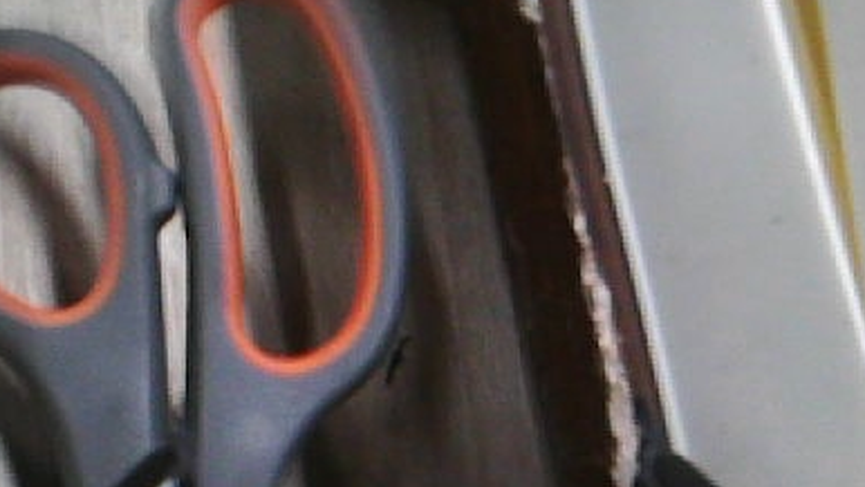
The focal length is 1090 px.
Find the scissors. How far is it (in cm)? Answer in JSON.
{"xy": [88, 360], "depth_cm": 14.3}
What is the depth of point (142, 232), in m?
0.153
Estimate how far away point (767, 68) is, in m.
0.125
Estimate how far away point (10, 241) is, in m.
0.171
